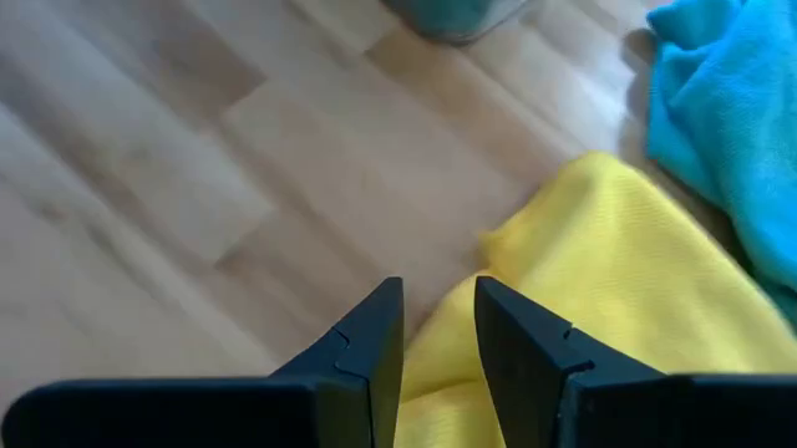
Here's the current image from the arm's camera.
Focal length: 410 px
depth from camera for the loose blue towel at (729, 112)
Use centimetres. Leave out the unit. 20.1
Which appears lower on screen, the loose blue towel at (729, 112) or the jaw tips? the jaw tips
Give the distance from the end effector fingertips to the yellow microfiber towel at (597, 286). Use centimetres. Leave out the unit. 8.5
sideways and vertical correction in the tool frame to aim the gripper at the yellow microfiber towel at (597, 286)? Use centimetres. right 6.7, then down 2.4
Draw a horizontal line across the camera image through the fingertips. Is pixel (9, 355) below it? yes
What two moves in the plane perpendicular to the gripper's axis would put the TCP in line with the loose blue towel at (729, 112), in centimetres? right 15.2, then up 3.8
